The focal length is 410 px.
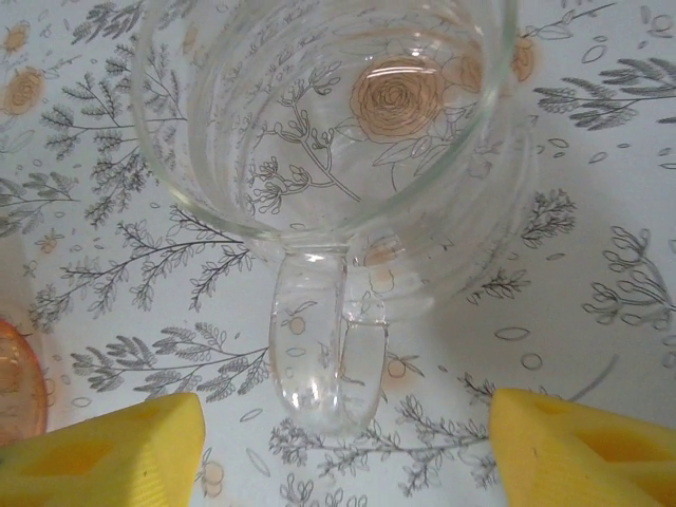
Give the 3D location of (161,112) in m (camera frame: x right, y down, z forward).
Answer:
(-0.091, -0.071, 0.207)

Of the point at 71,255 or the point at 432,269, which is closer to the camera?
the point at 432,269

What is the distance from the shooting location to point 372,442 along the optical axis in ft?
0.509

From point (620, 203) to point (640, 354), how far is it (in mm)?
52

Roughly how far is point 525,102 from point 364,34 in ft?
0.248

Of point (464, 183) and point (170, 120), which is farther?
point (170, 120)

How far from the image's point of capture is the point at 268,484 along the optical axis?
164mm

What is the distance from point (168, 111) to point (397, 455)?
0.189 metres

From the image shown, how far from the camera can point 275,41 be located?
7.62 inches

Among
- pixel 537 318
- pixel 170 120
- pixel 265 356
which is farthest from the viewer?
pixel 170 120

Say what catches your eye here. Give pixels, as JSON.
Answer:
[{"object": "clear glass mug", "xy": [327, 116]}]

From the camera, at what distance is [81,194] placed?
0.703ft

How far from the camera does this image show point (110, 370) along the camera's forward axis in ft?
0.636

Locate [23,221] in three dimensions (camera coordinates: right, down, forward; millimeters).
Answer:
(-174, -18, 224)

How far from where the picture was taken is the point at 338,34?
0.605 ft

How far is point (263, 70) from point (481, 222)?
0.401ft

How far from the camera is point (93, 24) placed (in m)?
0.230

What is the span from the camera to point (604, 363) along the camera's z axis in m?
0.138
